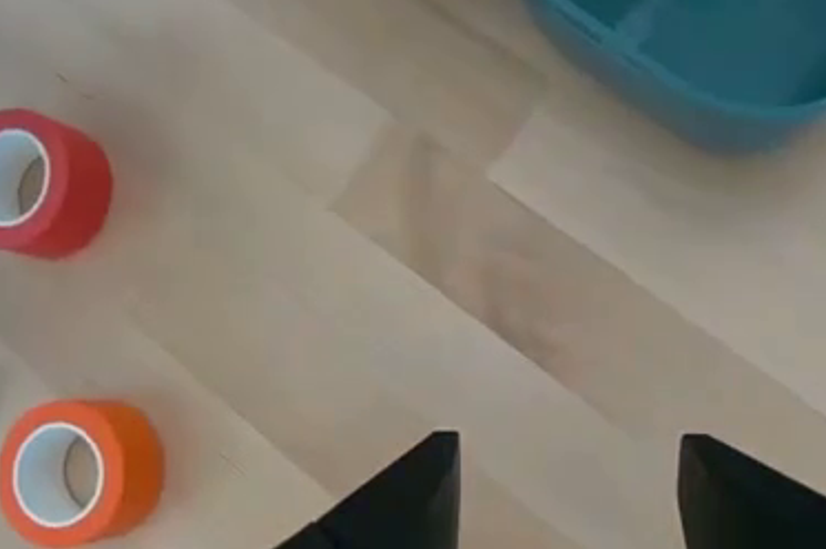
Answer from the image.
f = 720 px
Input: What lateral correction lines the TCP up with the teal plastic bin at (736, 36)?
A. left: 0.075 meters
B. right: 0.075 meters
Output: B.
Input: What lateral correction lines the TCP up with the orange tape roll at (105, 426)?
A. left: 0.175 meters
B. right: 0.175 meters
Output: A.
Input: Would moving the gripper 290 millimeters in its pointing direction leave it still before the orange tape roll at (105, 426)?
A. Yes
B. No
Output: B.
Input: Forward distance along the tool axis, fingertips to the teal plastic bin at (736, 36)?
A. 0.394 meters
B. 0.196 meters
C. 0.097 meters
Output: B.
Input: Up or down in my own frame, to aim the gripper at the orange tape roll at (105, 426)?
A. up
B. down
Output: B.
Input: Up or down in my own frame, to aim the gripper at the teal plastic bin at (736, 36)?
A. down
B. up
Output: B.
